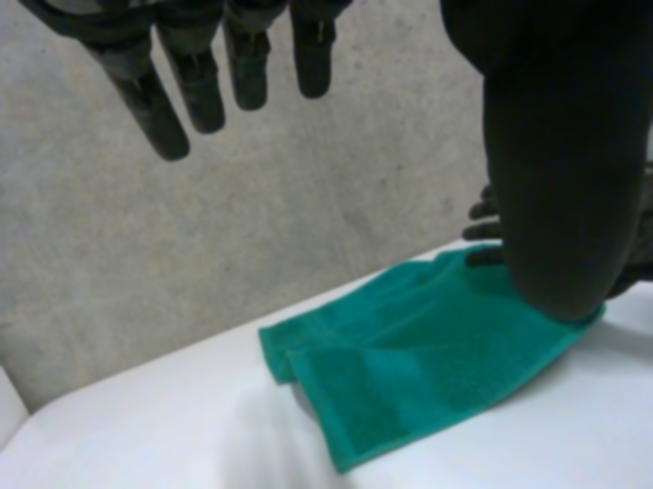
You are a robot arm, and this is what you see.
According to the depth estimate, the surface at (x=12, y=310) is 59.5 cm from the camera.
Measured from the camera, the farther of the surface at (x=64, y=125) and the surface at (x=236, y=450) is the surface at (x=64, y=125).
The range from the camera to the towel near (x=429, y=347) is 40.1 cm.
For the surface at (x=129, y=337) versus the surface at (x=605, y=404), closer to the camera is the surface at (x=605, y=404).
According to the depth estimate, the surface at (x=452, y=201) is 76.2 cm from the camera.
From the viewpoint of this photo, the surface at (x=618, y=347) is 36.7 cm away.
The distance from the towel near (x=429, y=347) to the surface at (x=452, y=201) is 43.0 cm.
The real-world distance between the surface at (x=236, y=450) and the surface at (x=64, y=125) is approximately 51.0 cm.
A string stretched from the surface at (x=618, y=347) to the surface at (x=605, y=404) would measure 8.2 cm.
